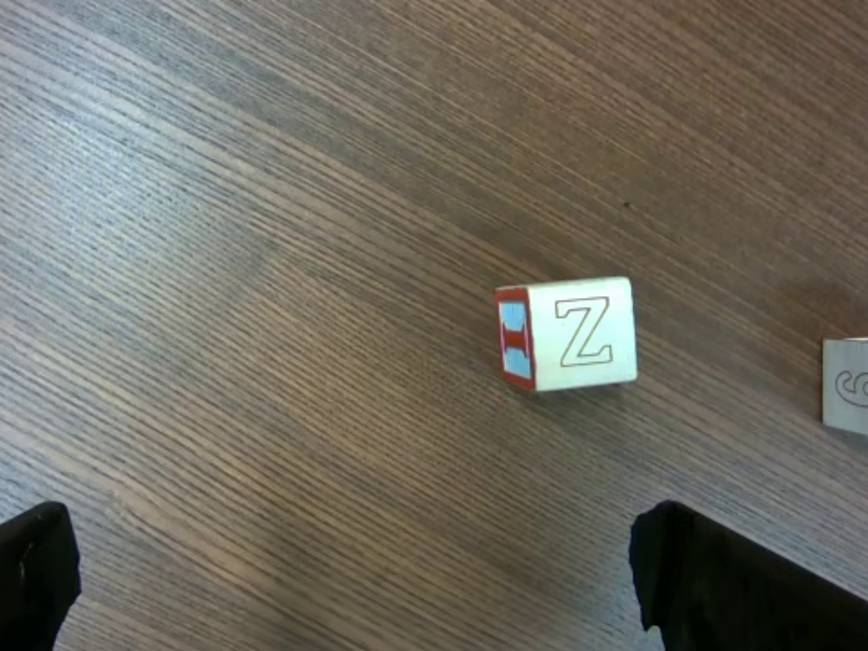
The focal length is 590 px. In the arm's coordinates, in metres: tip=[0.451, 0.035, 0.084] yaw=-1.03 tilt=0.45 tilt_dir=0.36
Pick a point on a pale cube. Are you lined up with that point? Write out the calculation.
Pale cube: at (566, 319)
Going straight down, the gripper lands at: (337, 426)
Gap right in the picture ≈ 0.062 m
Gap up in the picture ≈ 0.036 m
Picture right, in the arm's axes = (cos(yaw), sin(yaw)) = (cos(-1.03), sin(-1.03)) = (0.515, -0.857)
Picture up, in the arm's axes = (-sin(yaw), cos(yaw)) = (0.857, 0.515)
Move = gap right · picture right + gap up · picture up = 0.062 · (0.515, -0.857) + 0.036 · (0.857, 0.515) = (0.063, -0.035) m
Target = tip + move = (0.451, 0.035) + (0.063, -0.035) = (0.514, 0.000) m
Distance to move = √(0.063² + (-0.035)²) = 0.072 m
Lined up (within 0.02 m)? 0.072 ≥ 0.02, so no
